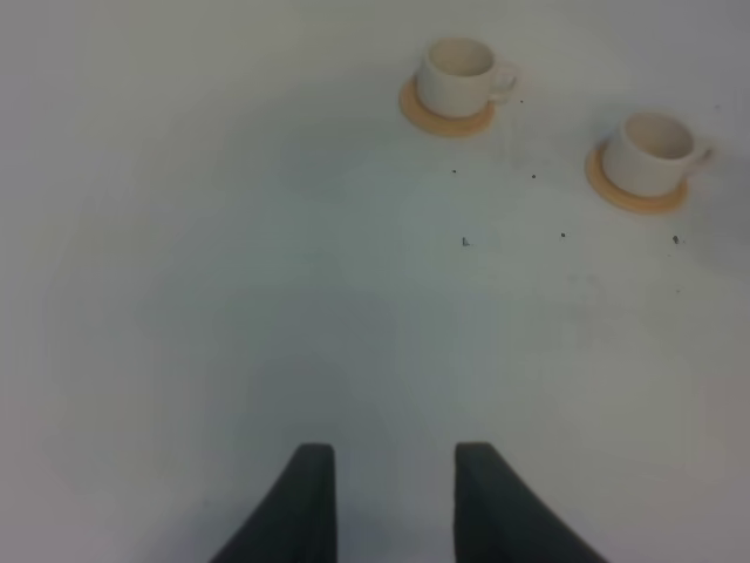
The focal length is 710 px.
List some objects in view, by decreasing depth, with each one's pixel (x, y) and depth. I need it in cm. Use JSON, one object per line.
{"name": "round wooden coaster", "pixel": [410, 104], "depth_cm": 52.0}
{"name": "white cup", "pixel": [457, 77], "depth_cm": 48.4}
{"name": "round wooden coaster", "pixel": [621, 198], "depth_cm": 47.1}
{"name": "white cup", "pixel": [649, 154], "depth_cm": 44.4}

